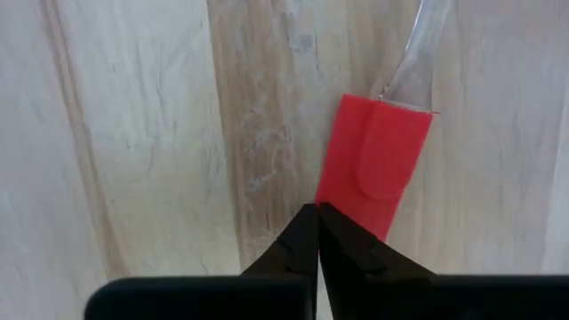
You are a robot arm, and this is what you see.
What lateral offset separates the red spatula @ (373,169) from the gripper's fingertips in m? Round it. Digits only. Use signs: + is left.
-0.02
Estimate depth: the red spatula. Report lengths in m. Round it. Digits only.
0.10
Tell me whether the red spatula is above or below the gripper axis in the wrist view, and how far. Report lengths in m. Round it. Digits only. Positive means down.
-0.02
